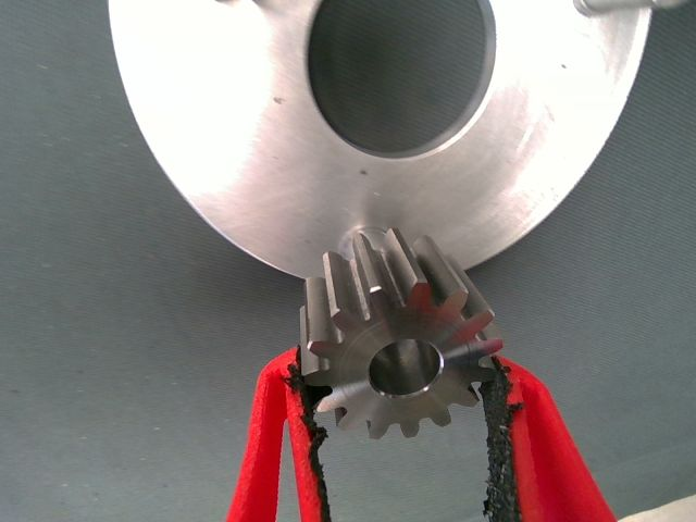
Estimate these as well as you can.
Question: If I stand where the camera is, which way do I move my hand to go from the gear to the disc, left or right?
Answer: left

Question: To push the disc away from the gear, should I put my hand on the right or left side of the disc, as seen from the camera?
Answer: right

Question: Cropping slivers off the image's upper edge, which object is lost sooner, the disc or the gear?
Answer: the disc

